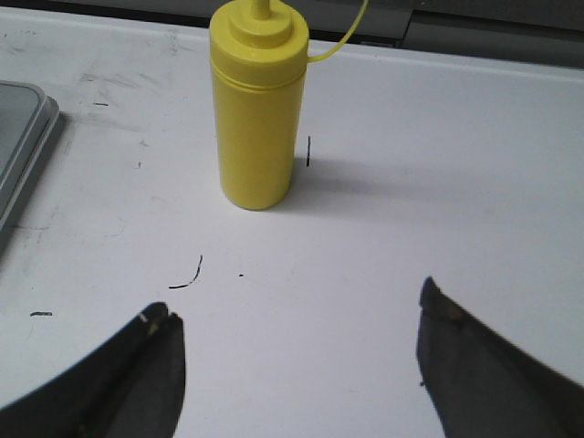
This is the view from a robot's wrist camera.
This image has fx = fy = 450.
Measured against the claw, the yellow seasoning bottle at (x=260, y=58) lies left.
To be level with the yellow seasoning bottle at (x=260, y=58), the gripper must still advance 0.174 metres.
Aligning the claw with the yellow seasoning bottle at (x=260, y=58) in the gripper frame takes 0.021 metres to the left and 0.060 metres up.
